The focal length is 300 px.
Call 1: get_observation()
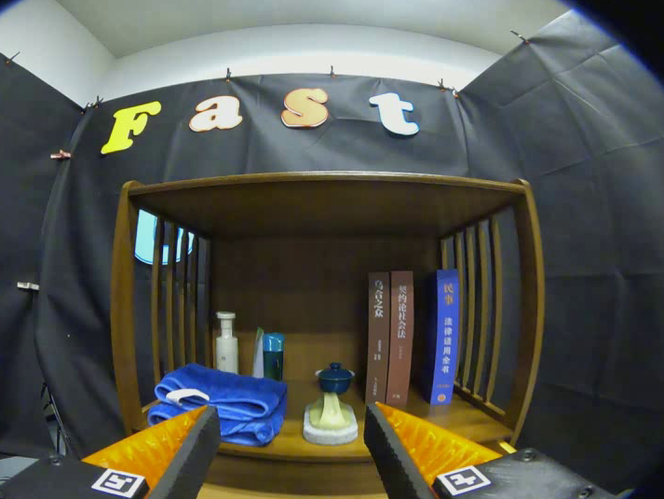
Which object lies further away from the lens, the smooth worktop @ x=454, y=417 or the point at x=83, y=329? The point at x=83, y=329.
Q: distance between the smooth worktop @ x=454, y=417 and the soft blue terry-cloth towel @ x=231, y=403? 13.4 in.
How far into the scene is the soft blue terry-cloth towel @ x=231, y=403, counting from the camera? 13.1 in.
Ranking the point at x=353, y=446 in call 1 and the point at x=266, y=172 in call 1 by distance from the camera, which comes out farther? The point at x=266, y=172 in call 1.
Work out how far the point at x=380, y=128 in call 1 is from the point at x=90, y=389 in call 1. 65.7 in.
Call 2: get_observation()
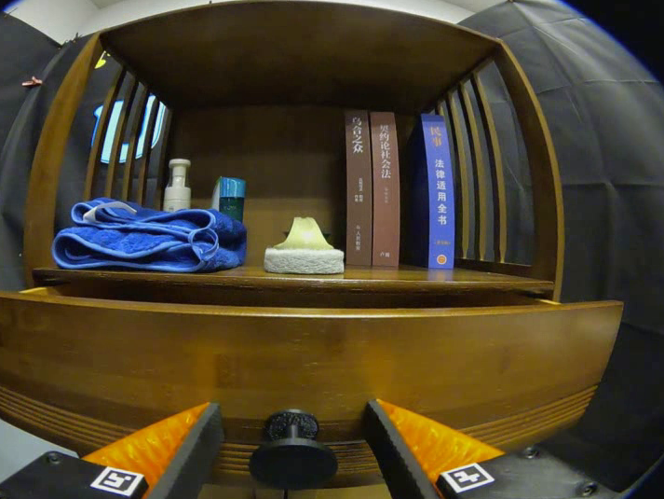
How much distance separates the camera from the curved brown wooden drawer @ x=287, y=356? 5.1 in.
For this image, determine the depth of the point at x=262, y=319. 5.1 in.
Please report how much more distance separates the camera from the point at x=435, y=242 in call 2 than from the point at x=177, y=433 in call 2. 12.7 in.
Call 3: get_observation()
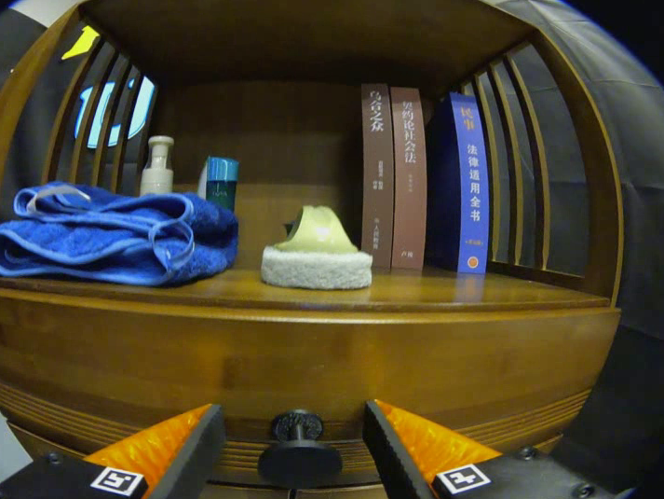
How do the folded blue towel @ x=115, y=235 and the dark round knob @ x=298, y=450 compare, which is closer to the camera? The dark round knob.
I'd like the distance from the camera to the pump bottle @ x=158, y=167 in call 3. 13.2 in.
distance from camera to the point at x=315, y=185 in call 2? 22.3 in.
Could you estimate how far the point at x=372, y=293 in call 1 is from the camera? 19.6 in.
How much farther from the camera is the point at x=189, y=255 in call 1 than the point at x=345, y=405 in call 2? 16.9 in.
